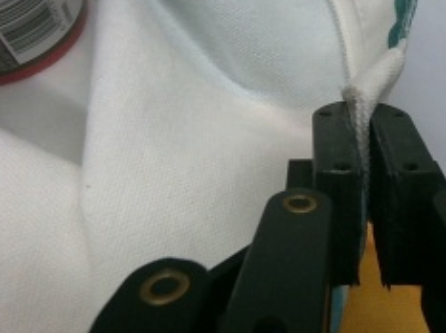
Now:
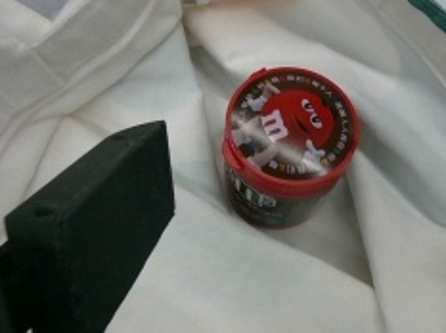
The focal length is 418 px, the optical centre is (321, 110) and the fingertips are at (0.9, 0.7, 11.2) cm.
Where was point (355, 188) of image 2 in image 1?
[99, 6]
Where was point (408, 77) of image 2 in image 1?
out of view
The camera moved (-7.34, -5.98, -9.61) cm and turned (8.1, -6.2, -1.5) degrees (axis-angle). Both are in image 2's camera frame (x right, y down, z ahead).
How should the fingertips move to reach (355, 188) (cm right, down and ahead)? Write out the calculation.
Match in image 1: (99, 6)
Lens distortion: small
Corrected for the turn = (99, 6) rotated by (-8.1, 6.2, 1.5) degrees = (160, 66)
Shift in x = 160 − 355 = -195 px
Pixels from centre = 160 − 321 = -161 px
Depth = (focal length × move right − pixels from centre × move ahead) ÷ shift = (418 × (-7.34) − (-161) × (-9.61)) ÷ (-195) = (-3068.12 − 1547.21) ÷ (-195) = -4615.33 ÷ (-195) = 23.7 cm
Right of the camera = (x − centre x) × depth ÷ focal length = (355 − 321) × 23.7 ÷ 418 = 1.9 cm
Down from the camera = (y − centre y) × depth ÷ focal length = (188 − 110) × 23.7 ÷ 418 = 4.4 cm
Offset = (right, down, depth) − fingertips = (1.9, 4.4, 23.7) − (0.9, 0.7, 11.2) = (1.0, 3.7, 12.5) cm
Would closing now pinch that exact spot? no
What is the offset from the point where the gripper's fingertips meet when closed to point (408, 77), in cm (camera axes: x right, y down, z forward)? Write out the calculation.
Match in image 1: out of view, so can't triangulate
Depth ≈ 25.3 cm
Right of the camera = (x − centre x) × depth ÷ focal length = (408 − 321) × 25.3 ÷ 418 = 5.3 cm
Down from the camera = (y − centre y) × depth ÷ focal length = (77 − 110) × 25.3 ÷ 418 = -2.0 cm
Offset = (right, down, depth) − fingertips = (5.3, -2.0, 25.3) − (0.9, 0.7, 11.2) = (4.4, -2.7, 14.1) cm
Would closing now pinch that exact spot? no
